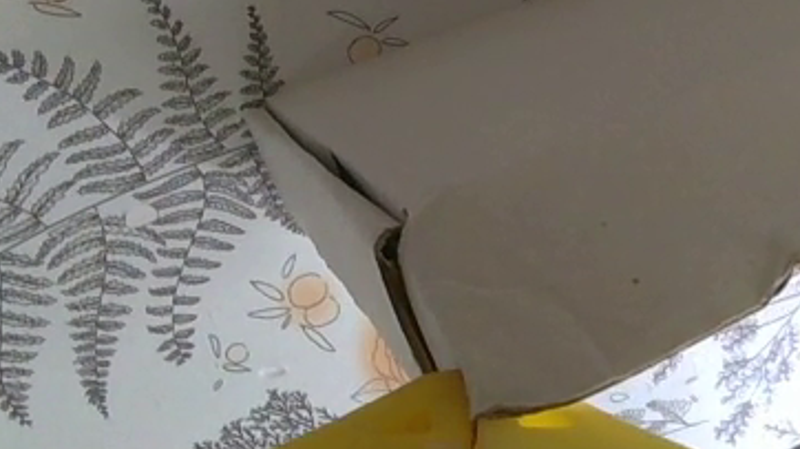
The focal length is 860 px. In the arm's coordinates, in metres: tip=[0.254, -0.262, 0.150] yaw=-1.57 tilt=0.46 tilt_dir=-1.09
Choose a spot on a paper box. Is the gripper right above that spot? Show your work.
Paper box: at (553, 191)
Where the gripper would land: (299, 187)
Error right in the picture ≈ 0.021 m
Error up in the picture ≈ 0.016 m
Picture right, in the arm's axes = (cos(yaw), sin(yaw)) = (cos(-1.57), sin(-1.57)) = (0.001, -1.000)
Picture up, in the arm's axes = (-sin(yaw), cos(yaw)) = (1.000, 0.001)
Move = error right × picture right + error up × picture up = 0.021 × (0.001, -1.000) + 0.016 × (1.000, 0.001) = (0.016, -0.021) m
New position = tip + move = (0.254, -0.262) + (0.016, -0.021) = (0.270, -0.283) m
Length of the move = √(0.016² + (-0.021)²) = 0.026 m
Lined up (within 0.02 m)? 0.026 ≥ 0.02, so no
